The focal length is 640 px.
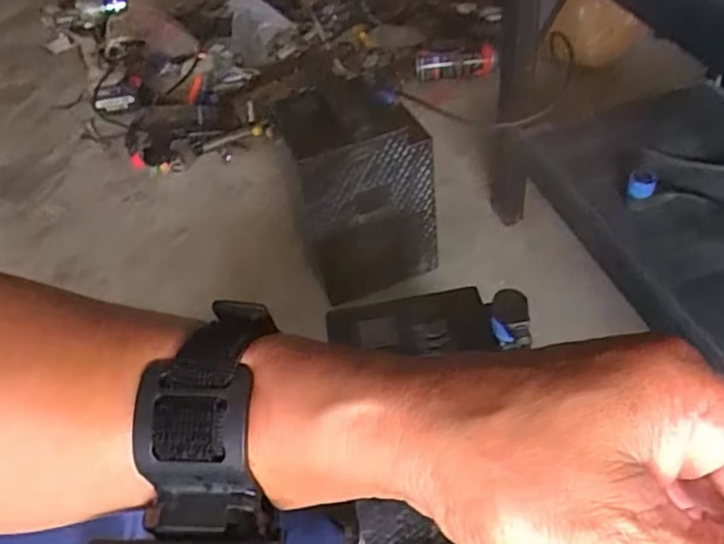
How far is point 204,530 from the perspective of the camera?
20.0 centimetres

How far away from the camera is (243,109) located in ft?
4.143

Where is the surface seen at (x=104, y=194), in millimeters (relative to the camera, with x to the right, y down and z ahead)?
(-481, -145, 1203)

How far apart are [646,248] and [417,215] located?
0.979ft

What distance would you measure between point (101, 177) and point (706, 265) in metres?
1.043

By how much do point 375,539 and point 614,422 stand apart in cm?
47.7

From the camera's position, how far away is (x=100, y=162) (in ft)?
4.176

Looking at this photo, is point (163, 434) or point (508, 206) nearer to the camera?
point (163, 434)

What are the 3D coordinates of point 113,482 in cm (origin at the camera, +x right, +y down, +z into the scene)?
(-8.2, 6.9, 21.3)

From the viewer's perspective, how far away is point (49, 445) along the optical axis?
0.206 meters

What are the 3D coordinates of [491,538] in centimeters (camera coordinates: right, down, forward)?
(3.4, 7.0, 16.9)

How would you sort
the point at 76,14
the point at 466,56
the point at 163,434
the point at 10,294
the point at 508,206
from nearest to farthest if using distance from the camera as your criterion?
the point at 163,434
the point at 10,294
the point at 508,206
the point at 76,14
the point at 466,56

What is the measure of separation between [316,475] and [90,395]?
0.252 ft

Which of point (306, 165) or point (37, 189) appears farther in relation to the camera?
point (37, 189)

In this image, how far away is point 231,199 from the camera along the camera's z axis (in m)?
1.138

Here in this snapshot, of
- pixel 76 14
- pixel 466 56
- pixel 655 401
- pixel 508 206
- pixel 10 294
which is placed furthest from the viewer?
pixel 466 56

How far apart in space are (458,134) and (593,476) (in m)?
0.985

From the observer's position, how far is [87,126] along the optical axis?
4.409ft

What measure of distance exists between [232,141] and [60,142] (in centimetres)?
39.4

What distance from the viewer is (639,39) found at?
52.55 inches

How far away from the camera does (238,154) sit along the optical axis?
124.5cm

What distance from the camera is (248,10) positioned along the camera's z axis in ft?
4.953

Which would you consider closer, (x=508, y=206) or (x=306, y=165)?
(x=306, y=165)
